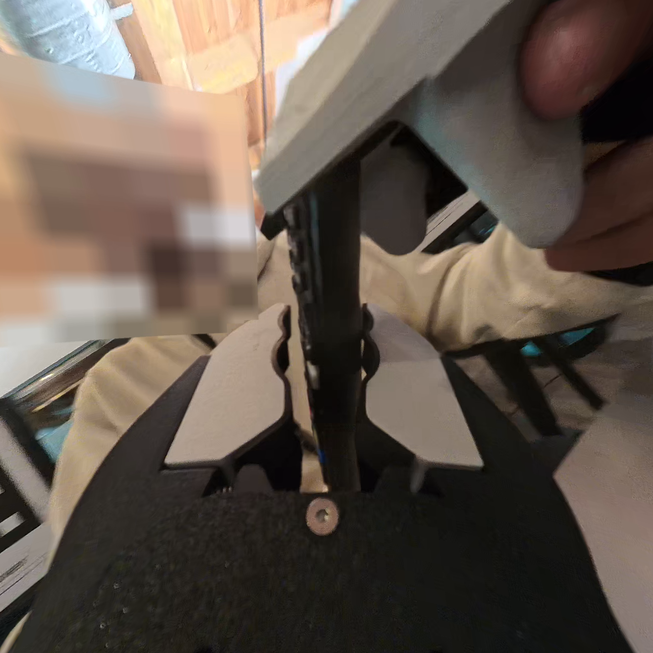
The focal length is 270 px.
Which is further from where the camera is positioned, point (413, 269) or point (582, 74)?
point (413, 269)

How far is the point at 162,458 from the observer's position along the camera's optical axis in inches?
2.43

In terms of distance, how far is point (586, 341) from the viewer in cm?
127.1

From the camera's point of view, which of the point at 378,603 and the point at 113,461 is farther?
the point at 113,461

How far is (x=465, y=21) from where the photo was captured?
40mm

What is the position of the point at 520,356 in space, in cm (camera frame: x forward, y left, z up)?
(41.9, -29.7, -4.6)

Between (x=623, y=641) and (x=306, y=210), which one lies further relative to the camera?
(x=306, y=210)

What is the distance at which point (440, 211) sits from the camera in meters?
0.555

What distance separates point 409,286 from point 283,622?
41.2 centimetres

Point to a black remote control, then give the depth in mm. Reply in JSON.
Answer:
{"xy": [335, 282], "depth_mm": 80}

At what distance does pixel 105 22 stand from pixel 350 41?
2.119m

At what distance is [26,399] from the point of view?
3142 millimetres

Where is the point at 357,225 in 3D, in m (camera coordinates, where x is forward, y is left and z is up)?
(0.078, -0.009, 0.029)

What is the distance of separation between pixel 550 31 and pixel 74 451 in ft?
1.584

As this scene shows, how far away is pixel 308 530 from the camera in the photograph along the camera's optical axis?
0.048m

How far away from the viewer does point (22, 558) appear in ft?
1.342

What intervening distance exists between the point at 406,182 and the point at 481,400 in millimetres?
92

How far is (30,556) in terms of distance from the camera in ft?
1.358
